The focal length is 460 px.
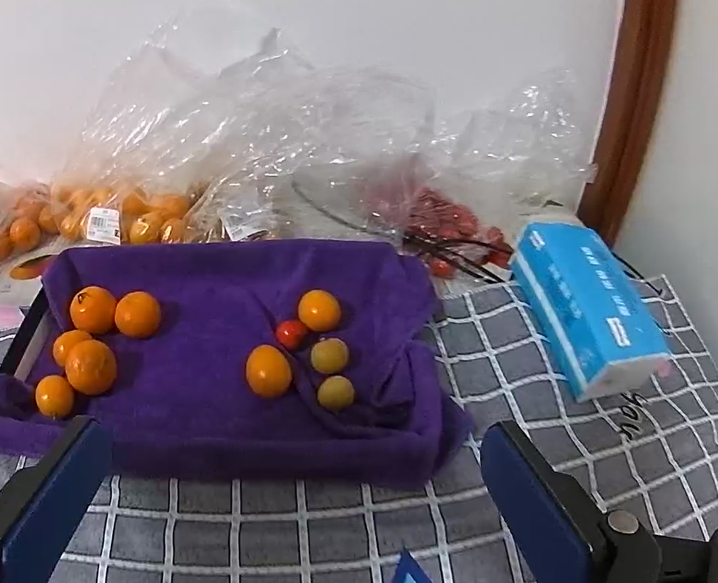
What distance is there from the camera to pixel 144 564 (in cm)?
22.0

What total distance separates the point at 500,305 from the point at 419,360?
122 millimetres

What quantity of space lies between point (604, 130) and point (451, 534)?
0.551 metres

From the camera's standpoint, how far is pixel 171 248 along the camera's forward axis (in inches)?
15.60

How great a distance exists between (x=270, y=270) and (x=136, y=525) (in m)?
0.246

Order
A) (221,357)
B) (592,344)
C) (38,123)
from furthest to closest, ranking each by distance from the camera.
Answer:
(38,123)
(221,357)
(592,344)

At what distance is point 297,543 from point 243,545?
0.109 feet

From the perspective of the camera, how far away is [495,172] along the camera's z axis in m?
0.476

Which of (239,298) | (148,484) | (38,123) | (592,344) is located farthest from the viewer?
(38,123)

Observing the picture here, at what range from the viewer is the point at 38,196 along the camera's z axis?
45.3cm

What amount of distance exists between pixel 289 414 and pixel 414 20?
424mm

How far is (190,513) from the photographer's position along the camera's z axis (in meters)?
0.253

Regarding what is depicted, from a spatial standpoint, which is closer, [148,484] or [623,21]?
[148,484]

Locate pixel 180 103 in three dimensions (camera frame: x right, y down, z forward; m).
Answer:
(-0.177, -0.195, 0.411)

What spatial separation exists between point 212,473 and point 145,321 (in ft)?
0.478

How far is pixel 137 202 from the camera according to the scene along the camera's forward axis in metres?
0.437

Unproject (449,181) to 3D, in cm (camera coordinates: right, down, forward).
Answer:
(10.2, -12.1, 48.9)

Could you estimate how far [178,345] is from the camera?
0.349 m

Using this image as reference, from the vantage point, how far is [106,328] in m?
0.340

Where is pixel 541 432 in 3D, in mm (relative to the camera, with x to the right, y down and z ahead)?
(137, 102, 305)

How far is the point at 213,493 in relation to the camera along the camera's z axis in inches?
10.43

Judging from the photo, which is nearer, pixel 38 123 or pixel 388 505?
pixel 388 505
